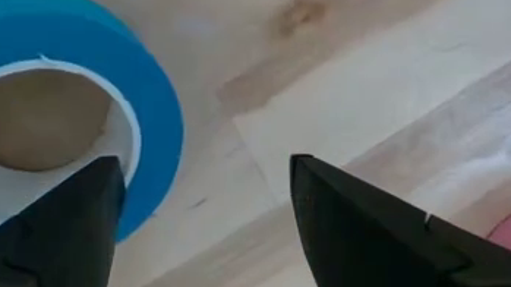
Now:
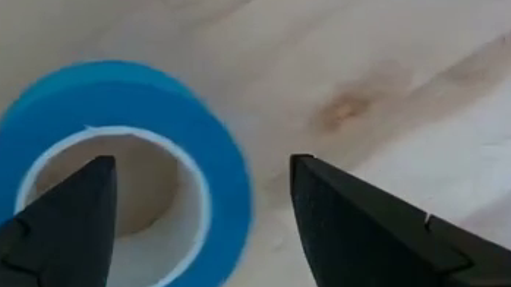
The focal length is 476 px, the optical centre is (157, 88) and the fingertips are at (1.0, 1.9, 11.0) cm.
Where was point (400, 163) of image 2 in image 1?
[351, 70]
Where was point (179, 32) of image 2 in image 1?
out of view
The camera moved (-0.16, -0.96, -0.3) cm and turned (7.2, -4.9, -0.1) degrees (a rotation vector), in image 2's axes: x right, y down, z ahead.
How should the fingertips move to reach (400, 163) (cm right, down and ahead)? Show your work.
Match in image 1: (351, 70)
Lens distortion: small
With the camera's turn undone = (351, 70) rotated by (-7.2, 4.9, 0.1) degrees = (401, 131)
Parallax in y = 131 - 163 = -32 px
Pixels from centre = 131 - 88 = 43 px
Depth = (focal length * move down - pixels from centre * move ahead) / parallax = (476 * (-0.96) - 43 * (-0.3)) / (-32) = (-456.96 - (-12.9)) / (-32) = -444.06 / (-32) = 13.9 cm
Right of the camera = (x - centre x) * depth / focal length = (400 - 157) * 13.9 / 476 = 7.1 cm
Down from the camera = (y - centre y) * depth / focal length = (163 - 88) * 13.9 / 476 = 2.2 cm
From the fingertips = (right, down, depth) - fingertips = (7.1, 2.2, 13.9) - (1.0, 1.9, 11.0) = (6.1, 0.3, 2.9) cm
Between the fingers? no
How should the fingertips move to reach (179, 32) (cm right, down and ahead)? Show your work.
Match in image 1: out of view, so can't triangulate
Depth ~ 12.0 cm
Right of the camera = (x - centre x) * depth / focal length = (179 - 157) * 12.0 / 476 = 0.6 cm
Down from the camera = (y - centre y) * depth / focal length = (32 - 88) * 12.0 / 476 = -1.4 cm
From the fingertips = (right, down, depth) - fingertips = (0.6, -1.4, 12.0) - (1.0, 1.9, 11.0) = (-0.4, -3.3, 1.0) cm
Between the fingers? no
